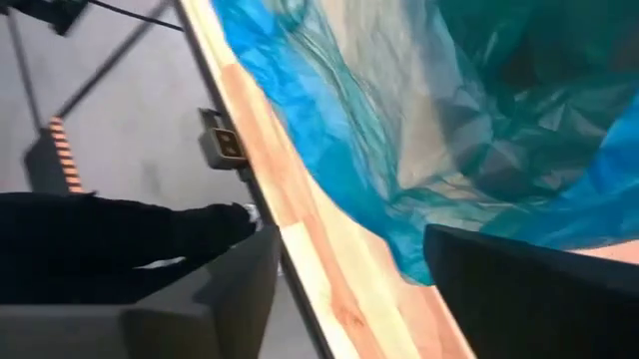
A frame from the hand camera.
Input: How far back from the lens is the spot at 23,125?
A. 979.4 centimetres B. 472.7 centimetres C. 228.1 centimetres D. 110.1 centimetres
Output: C. 228.1 centimetres
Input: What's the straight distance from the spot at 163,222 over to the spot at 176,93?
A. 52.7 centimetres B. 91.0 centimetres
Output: B. 91.0 centimetres
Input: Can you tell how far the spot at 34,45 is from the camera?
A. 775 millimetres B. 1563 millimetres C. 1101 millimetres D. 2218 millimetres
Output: D. 2218 millimetres
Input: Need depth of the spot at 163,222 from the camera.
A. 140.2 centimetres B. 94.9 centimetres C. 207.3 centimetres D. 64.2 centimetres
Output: B. 94.9 centimetres
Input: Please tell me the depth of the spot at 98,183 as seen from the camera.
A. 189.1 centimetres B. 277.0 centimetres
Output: A. 189.1 centimetres
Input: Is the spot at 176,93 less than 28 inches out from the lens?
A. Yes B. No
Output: B. No
